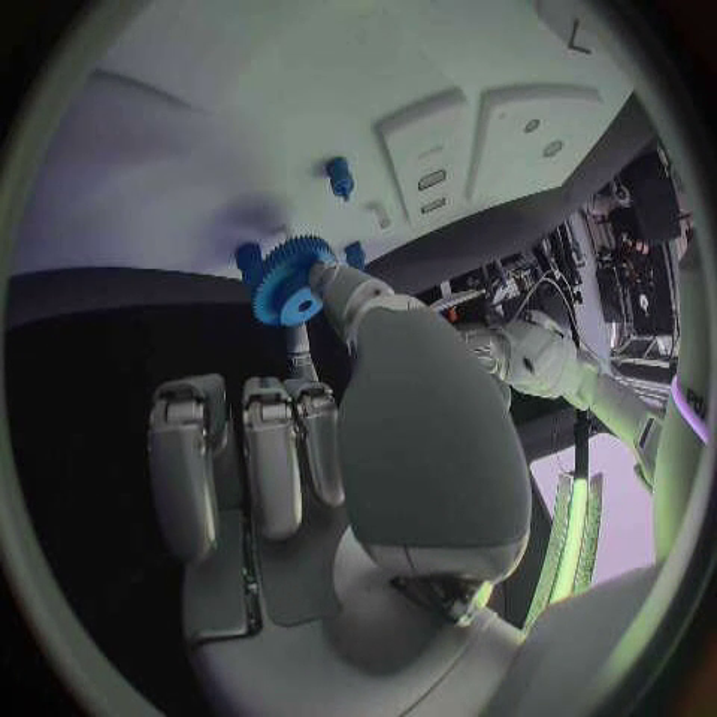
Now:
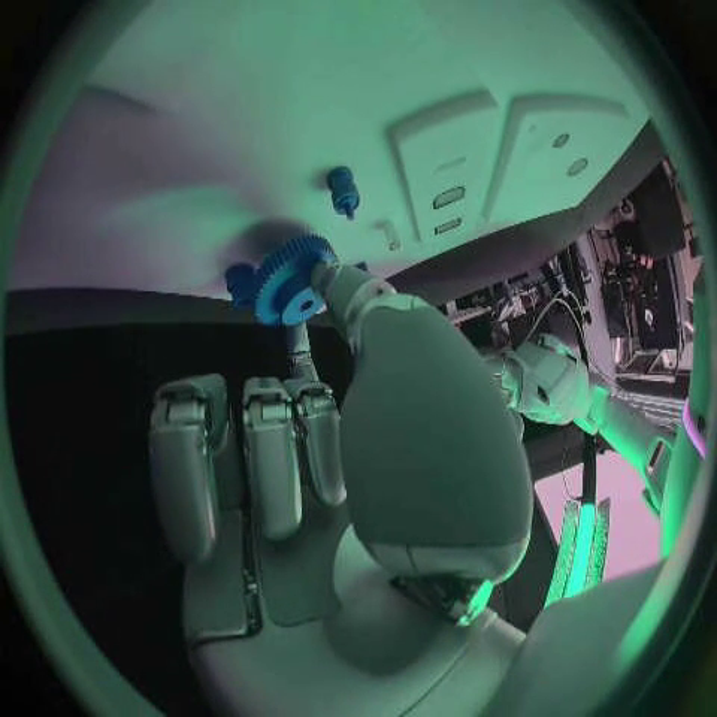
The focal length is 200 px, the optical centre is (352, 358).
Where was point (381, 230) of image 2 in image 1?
[374, 211]
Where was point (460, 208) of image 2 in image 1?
[444, 189]
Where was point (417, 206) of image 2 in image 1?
[404, 189]
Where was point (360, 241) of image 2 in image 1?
[355, 221]
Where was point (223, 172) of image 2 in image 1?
[240, 162]
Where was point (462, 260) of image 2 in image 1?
[451, 239]
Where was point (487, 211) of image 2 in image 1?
[469, 192]
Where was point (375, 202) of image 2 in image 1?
[367, 186]
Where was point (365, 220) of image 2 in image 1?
[359, 201]
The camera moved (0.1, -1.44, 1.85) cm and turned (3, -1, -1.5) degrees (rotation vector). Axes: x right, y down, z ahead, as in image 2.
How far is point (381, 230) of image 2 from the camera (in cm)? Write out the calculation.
Same point in image 1: (374, 211)
Lens distortion: too large to triangulate
Depth by eye ≈ 14.3 cm
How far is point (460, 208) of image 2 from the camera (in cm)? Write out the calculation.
Same point in image 1: (444, 189)
Lens distortion: too large to triangulate
Depth by eye ≈ 12.1 cm
